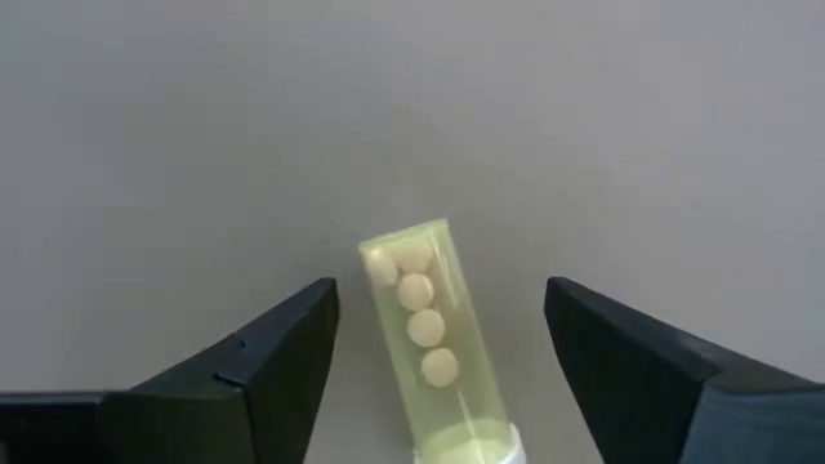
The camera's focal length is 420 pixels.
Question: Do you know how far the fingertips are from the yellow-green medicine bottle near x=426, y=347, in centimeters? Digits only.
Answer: 1.4

